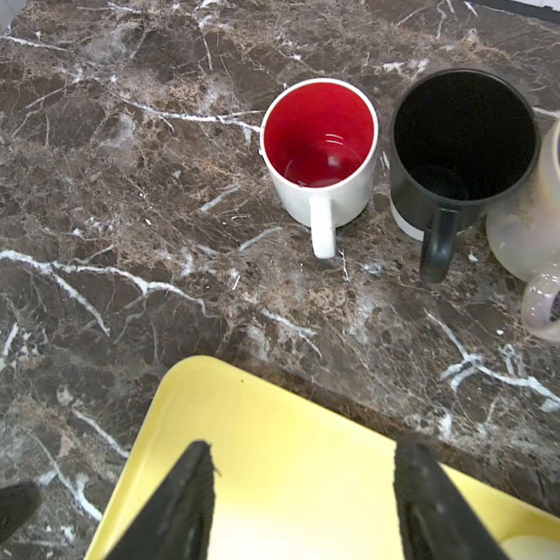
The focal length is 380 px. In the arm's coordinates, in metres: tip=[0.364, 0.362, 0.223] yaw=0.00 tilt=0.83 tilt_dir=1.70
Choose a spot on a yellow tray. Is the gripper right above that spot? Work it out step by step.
Yellow tray: pixel (303, 524)
Spot straight below the gripper: (337, 412)
Offset right in the picture ≈ -0.027 m
Offset up in the picture ≈ -0.068 m
Picture right, in the arm's axes = (cos(yaw), sin(yaw)) = (cos(0.00), sin(0.00)) = (1.000, 0.000)
Picture up, in the arm's axes = (-sin(yaw), cos(yaw)) = (0.000, 1.000)
Move = offset right * picture right + offset up * picture up = -0.027 * (1.000, 0.000) + (-0.068) * (0.000, 1.000) = (-0.027, -0.068) m
New position = tip + move = (0.364, 0.362) + (-0.027, -0.068) = (0.337, 0.294) m
Distance to move = sqrt((-0.027)^2 + (-0.068)^2) = 0.073 m
Lined up (within 0.02 m)? 0.073 >= 0.02, so no
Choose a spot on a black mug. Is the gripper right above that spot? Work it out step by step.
Black mug: pixel (463, 133)
Spot straight below the gripper: (337, 412)
Offset right in the picture ≈ 0.101 m
Offset up in the picture ≈ 0.182 m
Picture right, in the arm's axes = (cos(yaw), sin(yaw)) = (cos(0.00), sin(0.00)) = (1.000, 0.000)
Picture up, in the arm's axes = (-sin(yaw), cos(yaw)) = (0.000, 1.000)
Move = offset right * picture right + offset up * picture up = 0.101 * (1.000, 0.000) + 0.182 * (0.000, 1.000) = (0.101, 0.182) m
New position = tip + move = (0.364, 0.362) + (0.101, 0.182) = (0.465, 0.544) m
Distance to move = sqrt(0.101^2 + 0.182^2) = 0.208 m
Lined up (within 0.02 m)? 0.208 >= 0.02, so no
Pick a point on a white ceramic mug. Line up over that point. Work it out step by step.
White ceramic mug: pixel (319, 142)
Spot straight below the gripper: (337, 412)
Offset right in the picture ≈ -0.009 m
Offset up in the picture ≈ 0.200 m
Picture right, in the arm's axes = (cos(yaw), sin(yaw)) = (cos(0.00), sin(0.00)) = (1.000, 0.000)
Picture up, in the arm's axes = (-sin(yaw), cos(yaw)) = (0.000, 1.000)
Move = offset right * picture right + offset up * picture up = -0.009 * (1.000, 0.000) + 0.200 * (0.000, 1.000) = (-0.009, 0.200) m
New position = tip + move = (0.364, 0.362) + (-0.009, 0.200) = (0.355, 0.562) m
Distance to move = sqrt((-0.009)^2 + 0.200^2) = 0.200 m
Lined up before the move (within 0.02 m)? 0.200 >= 0.02, so no
